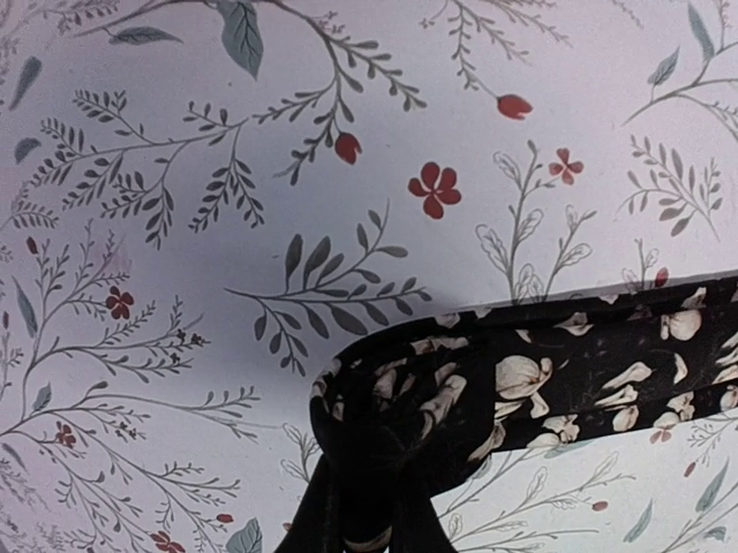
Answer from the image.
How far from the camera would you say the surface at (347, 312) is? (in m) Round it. About 0.13 m
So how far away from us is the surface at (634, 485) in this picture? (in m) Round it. About 0.12 m
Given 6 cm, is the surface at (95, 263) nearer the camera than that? No
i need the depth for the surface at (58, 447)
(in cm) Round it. About 15 cm
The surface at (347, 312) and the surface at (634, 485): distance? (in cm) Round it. About 15 cm
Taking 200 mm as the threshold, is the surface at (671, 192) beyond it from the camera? No
